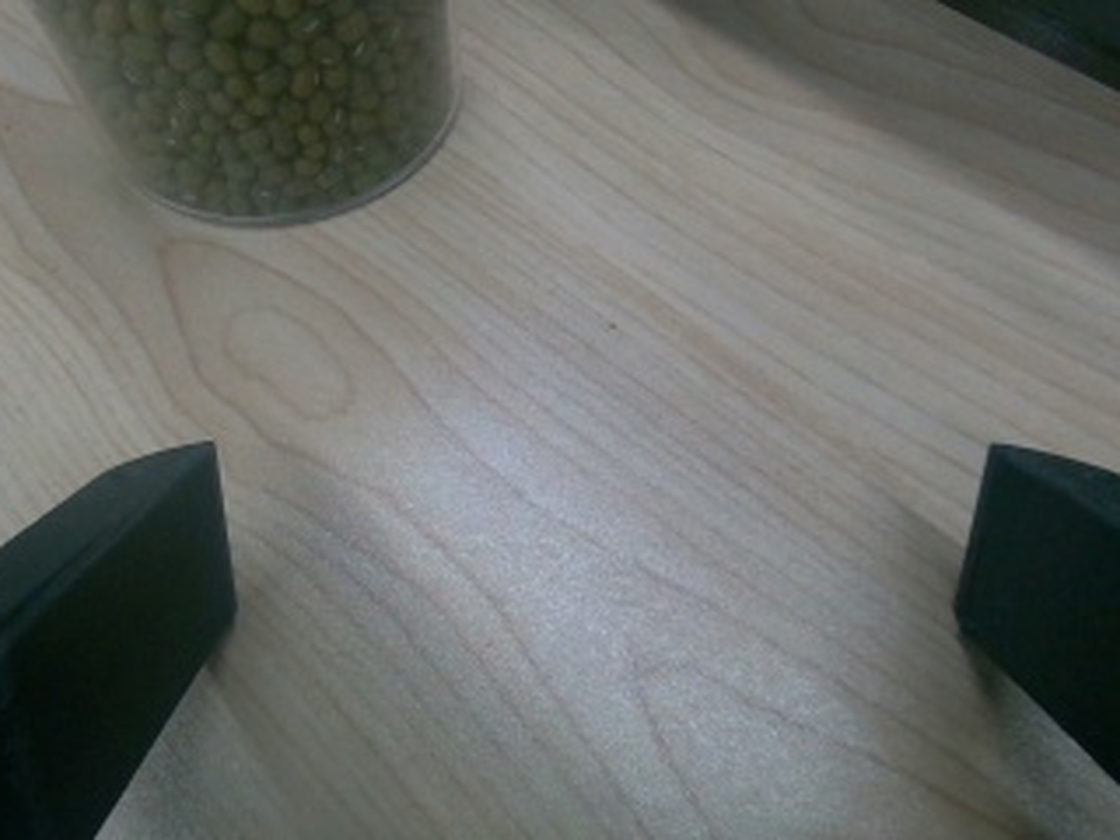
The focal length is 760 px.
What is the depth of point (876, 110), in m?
0.128
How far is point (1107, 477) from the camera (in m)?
0.069
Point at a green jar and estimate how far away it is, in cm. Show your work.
Position in the image: (274, 103)
Edge pixels: (99, 112), (449, 112)
Span in pixels = 449 − 99 = 350 px
Real span ≈ 5.1 cm
Depth = focal length × real span / span in pixels = 760 × 5.1 / 350 = 11.1 cm
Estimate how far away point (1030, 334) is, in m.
0.106
